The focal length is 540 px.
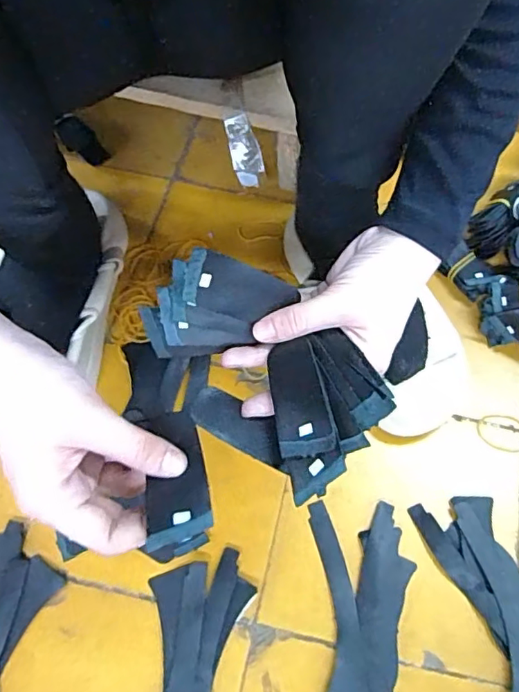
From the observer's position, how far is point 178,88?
1.671ft

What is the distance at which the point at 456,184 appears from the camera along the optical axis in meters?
0.311

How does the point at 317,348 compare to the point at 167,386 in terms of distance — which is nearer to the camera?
the point at 317,348

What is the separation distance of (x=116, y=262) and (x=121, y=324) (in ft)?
0.217

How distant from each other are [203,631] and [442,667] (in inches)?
7.16

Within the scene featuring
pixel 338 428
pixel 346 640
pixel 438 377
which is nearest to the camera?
pixel 338 428

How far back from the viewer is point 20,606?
44.2 cm

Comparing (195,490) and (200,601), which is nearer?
(195,490)

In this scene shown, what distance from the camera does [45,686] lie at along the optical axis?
0.419 meters

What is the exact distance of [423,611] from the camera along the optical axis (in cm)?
42.7

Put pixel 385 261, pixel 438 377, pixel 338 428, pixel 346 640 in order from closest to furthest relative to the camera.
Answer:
pixel 338 428, pixel 385 261, pixel 346 640, pixel 438 377

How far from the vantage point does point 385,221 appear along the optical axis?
339 millimetres

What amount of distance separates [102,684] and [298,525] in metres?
0.181

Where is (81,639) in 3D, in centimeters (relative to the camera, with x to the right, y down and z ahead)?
(-13.3, 22.1, 43.1)

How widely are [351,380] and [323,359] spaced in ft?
0.069

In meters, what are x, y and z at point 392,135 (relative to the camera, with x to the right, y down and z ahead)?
(0.089, -0.140, 0.351)

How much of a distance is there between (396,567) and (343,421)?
0.219m

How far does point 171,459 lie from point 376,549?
0.773ft

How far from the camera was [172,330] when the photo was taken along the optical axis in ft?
1.038

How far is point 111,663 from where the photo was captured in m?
0.423

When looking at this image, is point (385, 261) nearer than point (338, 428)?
No

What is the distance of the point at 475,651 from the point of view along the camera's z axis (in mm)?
415

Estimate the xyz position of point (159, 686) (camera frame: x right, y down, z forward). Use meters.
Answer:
(-0.072, 0.248, 0.415)
